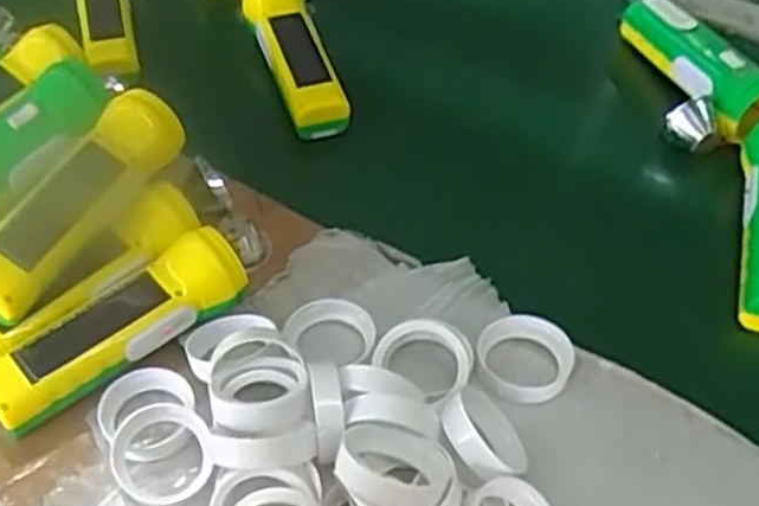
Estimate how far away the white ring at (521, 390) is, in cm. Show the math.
Endpoints: (476, 358), (576, 358)
True size ≈ 5.7 cm
Apparent size = 576 - 476 = 100 px
Focal length ≈ 850 px
Depth = focal length × true size / apparent size = 850 × 5.7 / 100 = 48.5 cm
